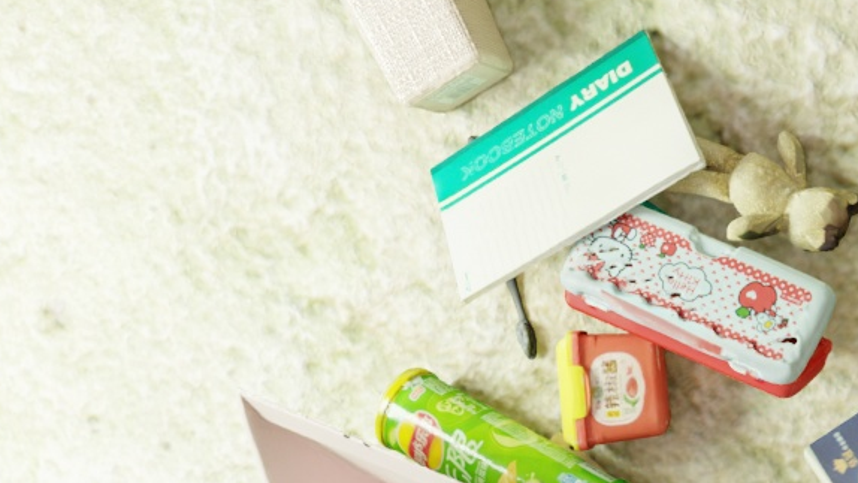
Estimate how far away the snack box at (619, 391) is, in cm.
104.6
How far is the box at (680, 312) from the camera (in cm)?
99.2
